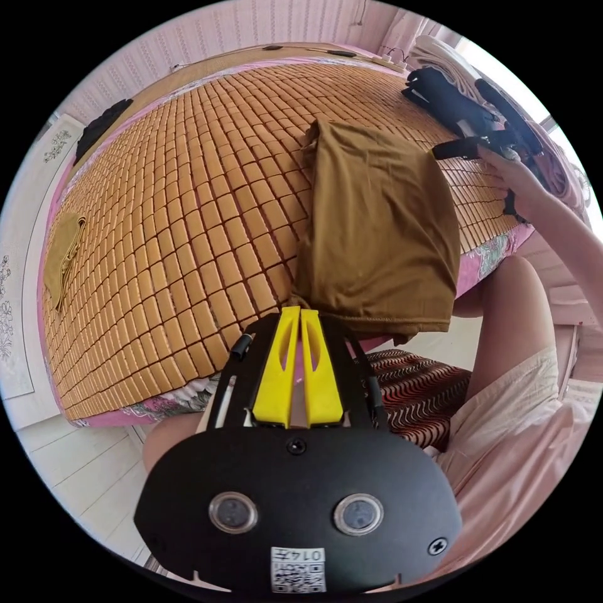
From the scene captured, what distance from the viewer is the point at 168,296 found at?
0.200 meters

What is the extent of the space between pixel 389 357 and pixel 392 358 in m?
0.028

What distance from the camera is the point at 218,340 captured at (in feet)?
0.658

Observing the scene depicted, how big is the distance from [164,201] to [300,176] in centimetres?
22.5

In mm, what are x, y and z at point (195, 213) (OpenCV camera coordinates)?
(-158, -136, 206)

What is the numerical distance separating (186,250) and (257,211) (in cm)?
11.2

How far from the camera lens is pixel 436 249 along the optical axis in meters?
0.212

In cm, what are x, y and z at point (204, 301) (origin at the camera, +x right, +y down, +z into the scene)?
(-12.6, -0.7, 20.2)

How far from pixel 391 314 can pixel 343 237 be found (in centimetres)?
11.6

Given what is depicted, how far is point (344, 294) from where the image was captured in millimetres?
205

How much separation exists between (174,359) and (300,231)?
241mm

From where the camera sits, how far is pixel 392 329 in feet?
0.701

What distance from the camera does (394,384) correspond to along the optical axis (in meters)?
0.429

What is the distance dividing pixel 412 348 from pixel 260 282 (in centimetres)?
99.9

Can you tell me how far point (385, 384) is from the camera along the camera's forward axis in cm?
44.4

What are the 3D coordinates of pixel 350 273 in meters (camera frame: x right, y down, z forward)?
(0.056, -0.041, 0.207)

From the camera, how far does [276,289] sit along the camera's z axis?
0.206 metres

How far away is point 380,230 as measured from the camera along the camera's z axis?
0.210 m
